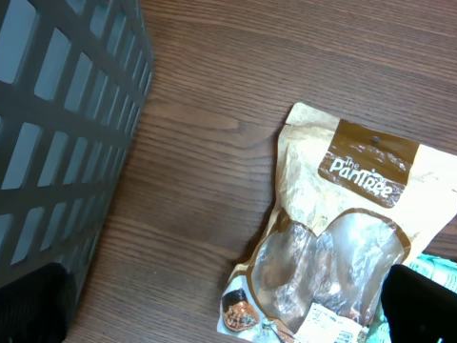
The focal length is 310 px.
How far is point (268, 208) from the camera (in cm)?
29.9
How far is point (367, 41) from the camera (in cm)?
29.9
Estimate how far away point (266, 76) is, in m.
0.30
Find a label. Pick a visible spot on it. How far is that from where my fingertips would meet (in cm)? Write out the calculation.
Where the fingertips would meet: at (215, 282), depth ~ 9.5 cm
Label: at (367, 160), depth ~ 26.1 cm
Ahead = object depth - fingertip depth = 26.1 - 9.5 = 16.6 cm
Right of the fingertips ~ 12.8 cm
Down from the fingertips ~ -4.4 cm
Distance = sqrt(ahead**2 + right**2 + down**2) = sqrt(16.6**2 + 12.8**2 + (-4.4)**2) = 21.4 cm
